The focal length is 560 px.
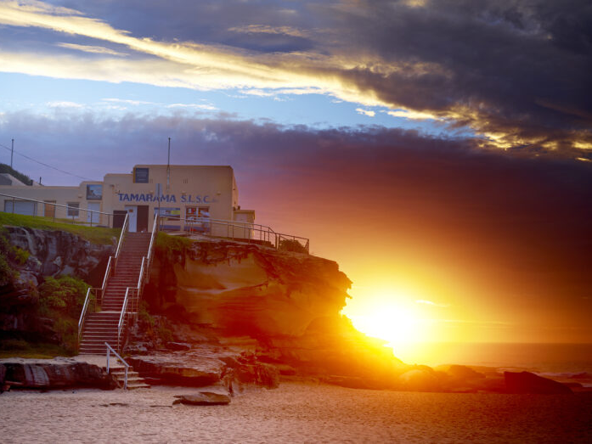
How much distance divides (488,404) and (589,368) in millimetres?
61895

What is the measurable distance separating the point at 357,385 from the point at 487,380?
57.2 feet

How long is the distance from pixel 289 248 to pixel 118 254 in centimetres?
1154

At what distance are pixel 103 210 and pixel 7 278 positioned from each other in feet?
70.8

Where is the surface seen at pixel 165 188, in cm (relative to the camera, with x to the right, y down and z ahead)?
(-1037, -269, 4412)

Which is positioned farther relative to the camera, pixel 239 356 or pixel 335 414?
pixel 239 356

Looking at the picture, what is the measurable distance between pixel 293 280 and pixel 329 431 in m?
17.9

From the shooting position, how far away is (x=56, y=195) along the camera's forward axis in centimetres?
4940

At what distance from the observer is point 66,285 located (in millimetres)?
27114

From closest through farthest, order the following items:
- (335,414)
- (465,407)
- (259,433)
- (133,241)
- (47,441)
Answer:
(47,441), (259,433), (335,414), (465,407), (133,241)

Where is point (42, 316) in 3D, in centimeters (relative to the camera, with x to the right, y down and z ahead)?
(-1130, 421, 2491)

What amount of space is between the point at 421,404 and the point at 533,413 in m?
4.76

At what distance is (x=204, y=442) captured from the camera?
13.1m

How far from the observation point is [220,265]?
104 feet

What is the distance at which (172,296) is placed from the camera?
100 feet

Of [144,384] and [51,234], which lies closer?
[144,384]

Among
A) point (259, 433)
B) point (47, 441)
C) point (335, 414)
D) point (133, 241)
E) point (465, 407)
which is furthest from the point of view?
point (133, 241)

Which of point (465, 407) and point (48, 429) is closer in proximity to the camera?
point (48, 429)

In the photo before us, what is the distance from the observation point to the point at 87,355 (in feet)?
76.2

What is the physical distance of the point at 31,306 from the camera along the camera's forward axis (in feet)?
81.5

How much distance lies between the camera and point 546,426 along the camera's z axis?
20.5m

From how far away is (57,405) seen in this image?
642 inches

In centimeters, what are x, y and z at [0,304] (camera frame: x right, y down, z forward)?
(-1263, 352, 2387)
